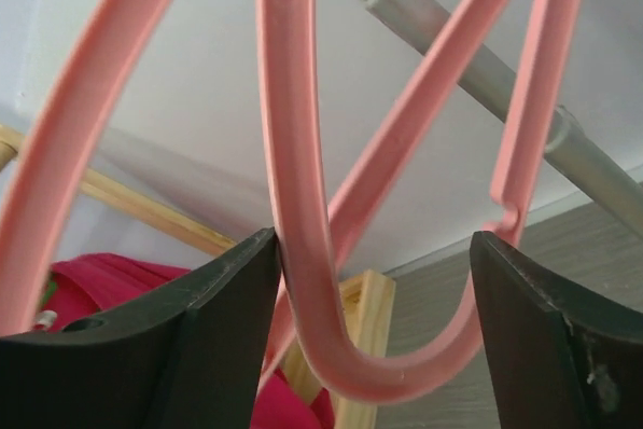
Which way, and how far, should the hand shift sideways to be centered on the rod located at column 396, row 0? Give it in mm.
9 millimeters right
